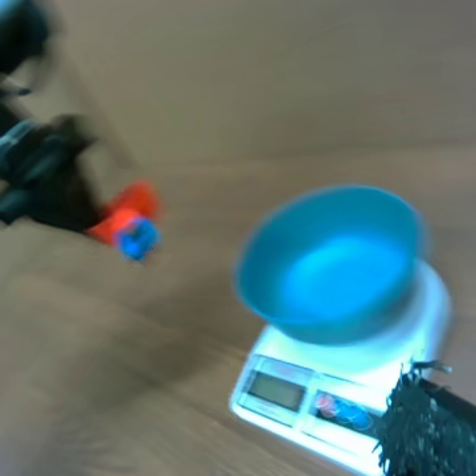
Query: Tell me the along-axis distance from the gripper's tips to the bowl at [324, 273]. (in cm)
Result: 32.2 centimetres
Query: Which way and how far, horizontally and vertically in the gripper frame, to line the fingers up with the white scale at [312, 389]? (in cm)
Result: 11.4 centimetres to the right; 21.3 centimetres down
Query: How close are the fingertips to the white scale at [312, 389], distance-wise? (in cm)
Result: 32.7 centimetres
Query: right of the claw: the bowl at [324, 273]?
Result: Yes
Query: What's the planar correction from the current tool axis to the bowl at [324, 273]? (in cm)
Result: 14.5 centimetres to the right; 15.1 centimetres down
